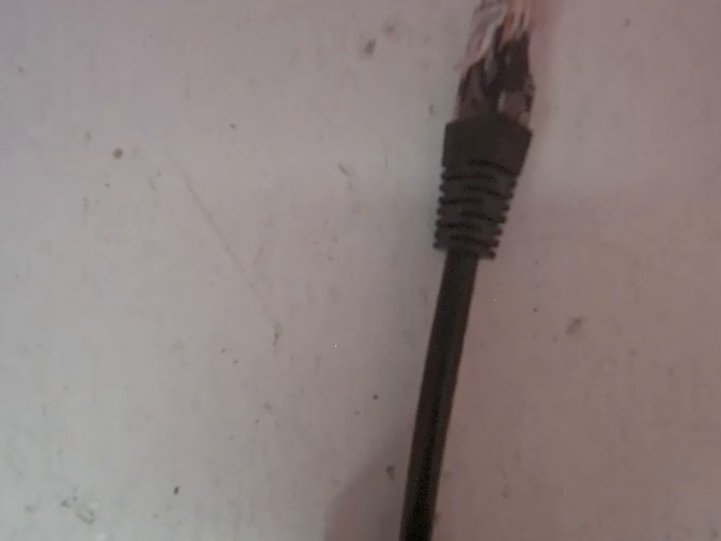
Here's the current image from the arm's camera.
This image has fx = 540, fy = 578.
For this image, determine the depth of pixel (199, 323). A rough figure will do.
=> Roughly 4in
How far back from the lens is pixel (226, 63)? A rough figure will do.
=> Roughly 4in
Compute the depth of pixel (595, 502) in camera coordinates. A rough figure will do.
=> Roughly 4in
